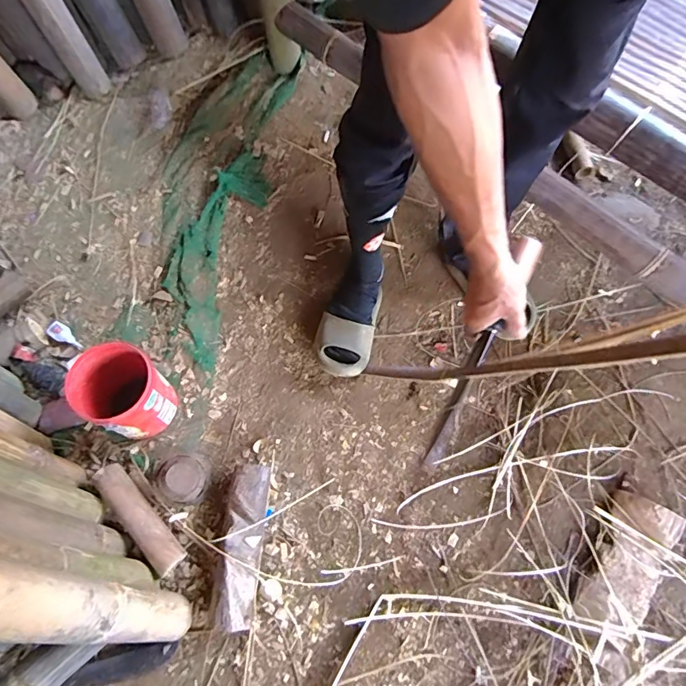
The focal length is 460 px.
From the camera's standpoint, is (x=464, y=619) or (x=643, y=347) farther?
(x=464, y=619)

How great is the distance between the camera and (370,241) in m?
0.840

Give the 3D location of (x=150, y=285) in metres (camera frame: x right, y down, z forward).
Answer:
(-0.419, -0.121, 1.011)

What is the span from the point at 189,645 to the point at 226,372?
495 millimetres

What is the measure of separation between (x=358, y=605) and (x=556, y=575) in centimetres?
35.2

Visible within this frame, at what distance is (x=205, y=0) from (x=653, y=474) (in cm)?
146.3

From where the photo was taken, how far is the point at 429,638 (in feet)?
2.547

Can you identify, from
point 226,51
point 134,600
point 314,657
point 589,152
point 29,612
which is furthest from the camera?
point 226,51

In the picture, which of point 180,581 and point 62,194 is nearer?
point 180,581

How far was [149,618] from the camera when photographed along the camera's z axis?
644 millimetres

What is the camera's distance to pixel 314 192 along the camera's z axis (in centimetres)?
111.3

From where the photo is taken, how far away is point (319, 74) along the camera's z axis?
123.1 cm

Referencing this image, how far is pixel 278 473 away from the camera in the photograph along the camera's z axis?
868 mm

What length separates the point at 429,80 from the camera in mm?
349

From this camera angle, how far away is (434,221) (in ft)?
3.507

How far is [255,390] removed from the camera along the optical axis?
93.5cm

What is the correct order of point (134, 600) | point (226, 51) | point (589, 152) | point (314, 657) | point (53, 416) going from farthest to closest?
point (226, 51) → point (589, 152) → point (53, 416) → point (314, 657) → point (134, 600)

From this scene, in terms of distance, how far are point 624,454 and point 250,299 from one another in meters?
0.806

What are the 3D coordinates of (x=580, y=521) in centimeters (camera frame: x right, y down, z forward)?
(43.1, 32.7, 83.4)

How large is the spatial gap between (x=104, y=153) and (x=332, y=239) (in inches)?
23.43

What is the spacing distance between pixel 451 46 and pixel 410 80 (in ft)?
0.116

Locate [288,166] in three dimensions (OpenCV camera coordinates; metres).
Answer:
(-0.131, -0.417, 1.137)
